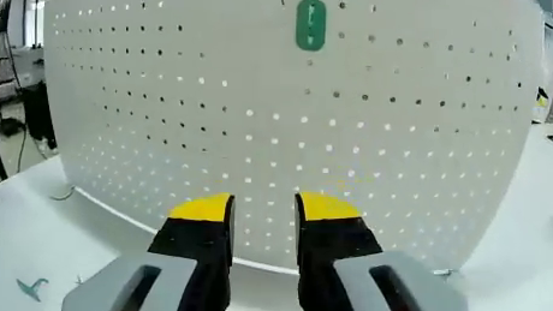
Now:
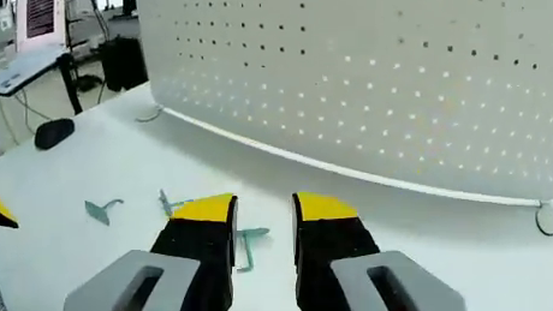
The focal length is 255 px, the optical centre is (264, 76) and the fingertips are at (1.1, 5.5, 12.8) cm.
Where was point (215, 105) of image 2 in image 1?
[126, 187]
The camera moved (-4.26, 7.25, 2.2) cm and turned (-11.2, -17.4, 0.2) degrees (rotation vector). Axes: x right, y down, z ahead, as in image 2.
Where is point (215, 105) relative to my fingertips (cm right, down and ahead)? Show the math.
Same point in image 1: (126, 187)
Lens distortion: too large to triangulate
Depth by eye ~ 38.0 cm
Right of the camera = (x - centre x) * depth / focal length = (215 - 264) * 38.0 / 255 = -7.3 cm
Down from the camera = (y - centre y) * depth / focal length = (105 - 76) * 38.0 / 255 = 4.3 cm
Offset = (right, down, depth) - fingertips = (-7.3, 4.3, 38.0) - (1.1, 5.5, 12.8) = (-8.4, -1.2, 25.2) cm
Is that point where the fingertips would close? no
